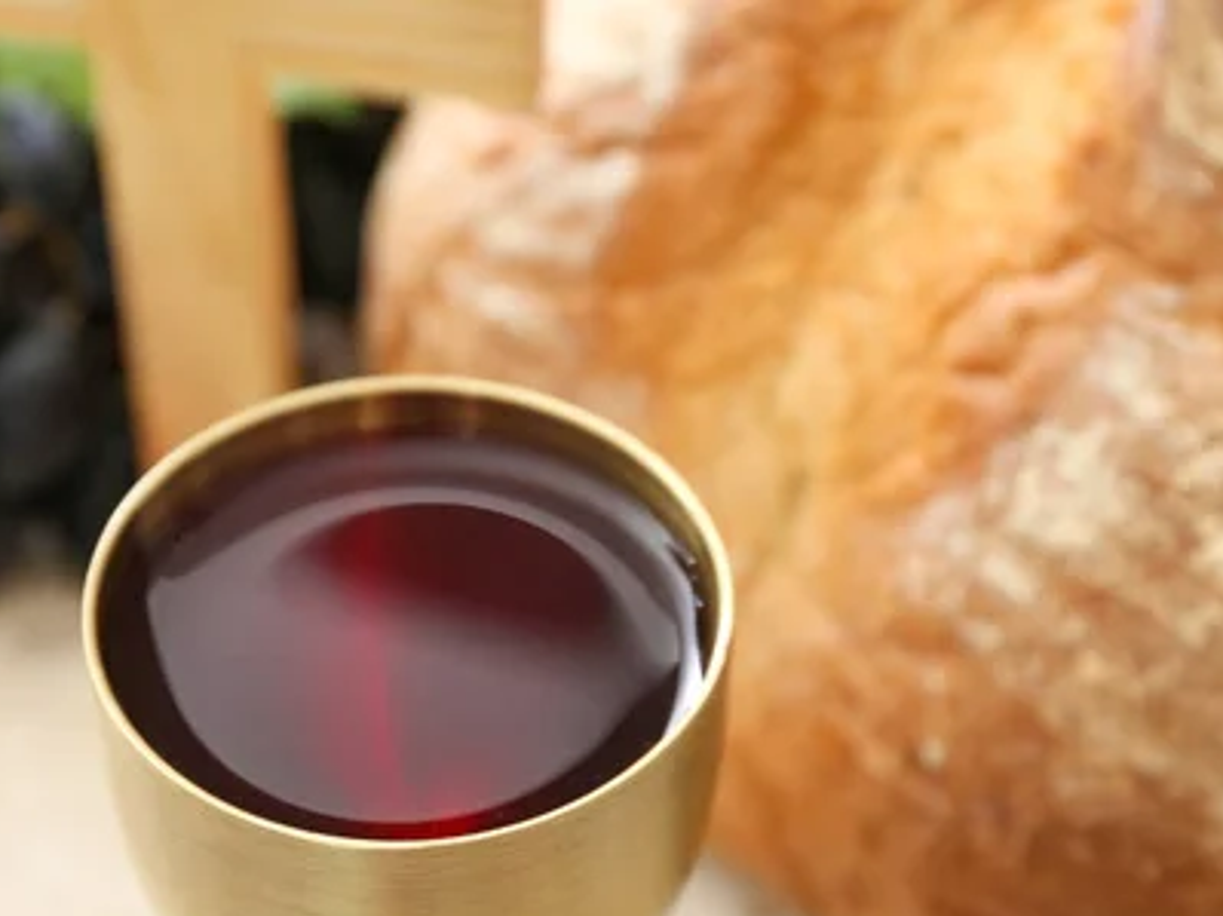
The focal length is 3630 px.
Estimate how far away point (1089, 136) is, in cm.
36.0
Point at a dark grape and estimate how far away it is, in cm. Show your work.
Position in the image: (32, 408)
Edges: (7, 500), (56, 310)
Size in the image = sqrt((56 - 7)^2 + (500 - 310)^2) = 196 px
Actual size: about 2.2 cm
Distance = focal length * actual size / size in the image = 3630 * 2.2 / 196 = 40.7 cm
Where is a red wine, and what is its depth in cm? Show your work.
Position in the image: (400, 635)
Edges: (99, 635), (700, 629)
Size in the image = sqrt((700 - 99)^2 + (635 - 629)^2) = 601 px
Actual size: about 5.5 cm
Distance = focal length * actual size / size in the image = 3630 * 5.5 / 601 = 33.2 cm
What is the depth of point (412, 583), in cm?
33.5
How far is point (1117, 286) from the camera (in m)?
0.358
